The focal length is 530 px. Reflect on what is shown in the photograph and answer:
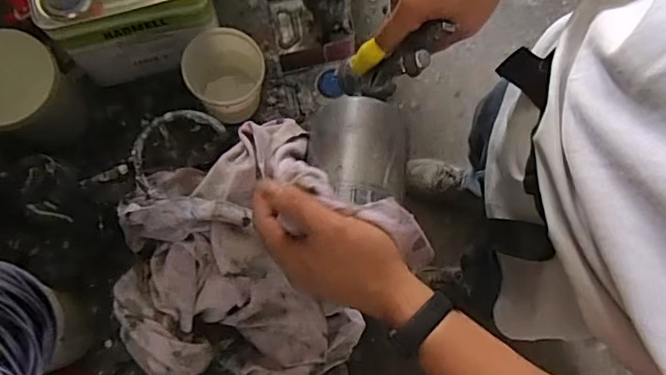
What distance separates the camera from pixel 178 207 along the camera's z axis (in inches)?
17.56

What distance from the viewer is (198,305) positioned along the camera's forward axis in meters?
0.510

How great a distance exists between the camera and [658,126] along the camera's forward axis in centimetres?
27.8

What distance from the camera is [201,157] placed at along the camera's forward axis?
26.75 inches

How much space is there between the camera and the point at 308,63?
88.6cm

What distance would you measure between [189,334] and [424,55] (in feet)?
1.106

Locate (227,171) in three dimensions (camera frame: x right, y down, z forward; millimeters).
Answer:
(-94, -14, 474)

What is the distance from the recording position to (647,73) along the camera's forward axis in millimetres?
285

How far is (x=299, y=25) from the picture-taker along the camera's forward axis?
0.892m

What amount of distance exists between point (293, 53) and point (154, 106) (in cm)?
27.1

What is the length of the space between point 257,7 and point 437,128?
766 millimetres

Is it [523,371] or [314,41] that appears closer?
[523,371]

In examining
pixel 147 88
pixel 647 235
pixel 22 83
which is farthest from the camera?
pixel 147 88

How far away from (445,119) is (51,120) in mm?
978

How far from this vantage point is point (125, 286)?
51.5 centimetres

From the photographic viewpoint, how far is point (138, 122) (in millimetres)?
695

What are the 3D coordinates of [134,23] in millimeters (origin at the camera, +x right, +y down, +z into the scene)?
(-213, -176, 577)

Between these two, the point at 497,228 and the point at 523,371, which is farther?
the point at 497,228

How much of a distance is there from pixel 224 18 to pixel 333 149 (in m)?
0.379

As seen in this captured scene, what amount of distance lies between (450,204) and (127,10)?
90.5cm

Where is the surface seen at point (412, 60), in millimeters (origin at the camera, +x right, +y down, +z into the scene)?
(69, -110, 460)

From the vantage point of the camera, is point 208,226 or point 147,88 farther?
point 147,88

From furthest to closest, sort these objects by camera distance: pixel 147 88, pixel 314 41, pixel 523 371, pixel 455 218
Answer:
pixel 455 218 → pixel 314 41 → pixel 147 88 → pixel 523 371
